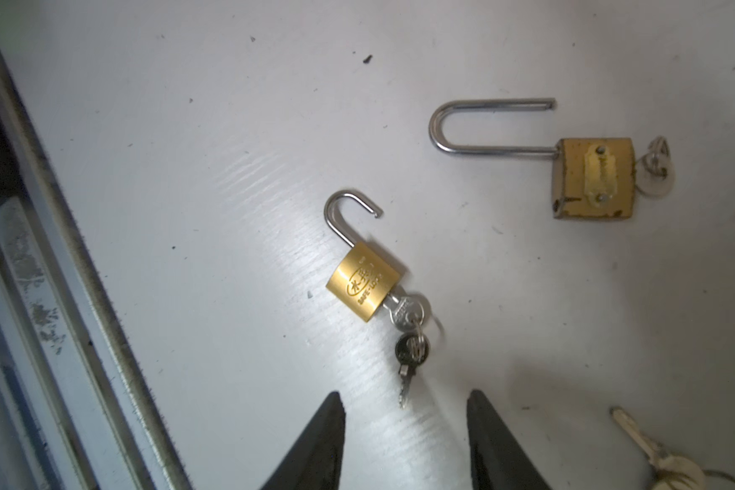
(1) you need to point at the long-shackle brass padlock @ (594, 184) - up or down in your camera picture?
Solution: up
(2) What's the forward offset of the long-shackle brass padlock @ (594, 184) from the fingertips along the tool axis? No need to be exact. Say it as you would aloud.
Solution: four centimetres
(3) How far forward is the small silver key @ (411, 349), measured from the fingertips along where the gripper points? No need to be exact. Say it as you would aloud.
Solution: three centimetres
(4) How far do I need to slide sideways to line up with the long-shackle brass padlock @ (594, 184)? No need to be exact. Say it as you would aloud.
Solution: right seven centimetres
